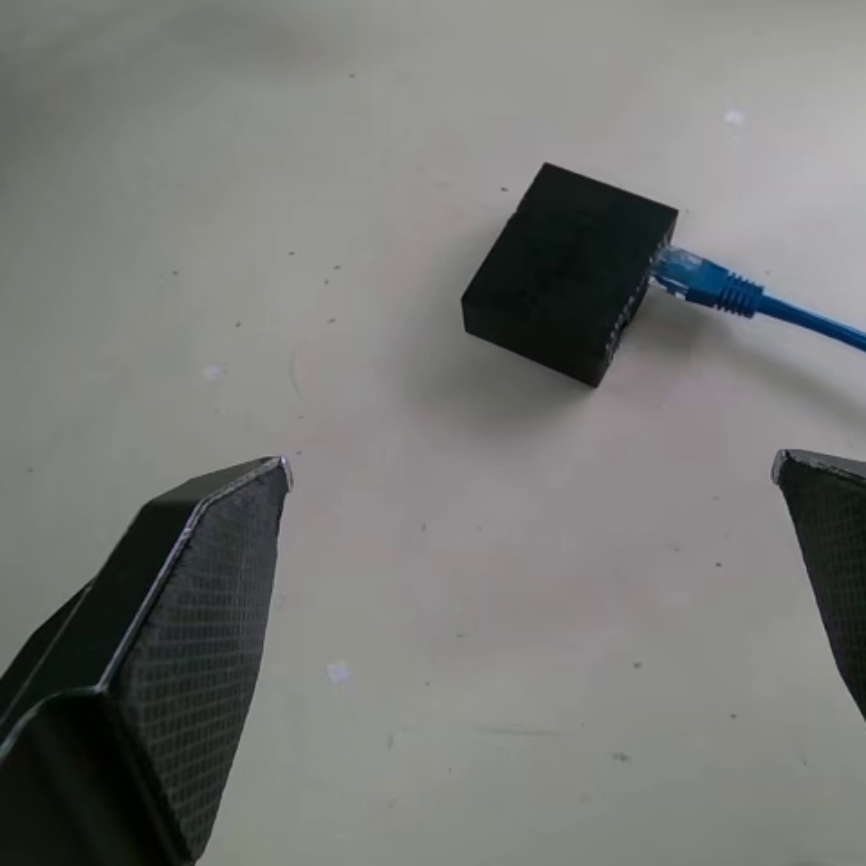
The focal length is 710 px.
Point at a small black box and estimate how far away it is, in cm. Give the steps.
Pixel: (554, 293)
Opposite edges: (525, 356), (605, 185)
Apparent size = √((605 - 525)² + (356 - 185)²) = 189 px
Actual size ≈ 5.6 cm
Distance = focal length · actual size / apparent size = 710 · 5.6 / 189 = 21.0 cm
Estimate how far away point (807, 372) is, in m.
0.201
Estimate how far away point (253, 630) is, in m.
0.084
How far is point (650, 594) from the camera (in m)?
0.178
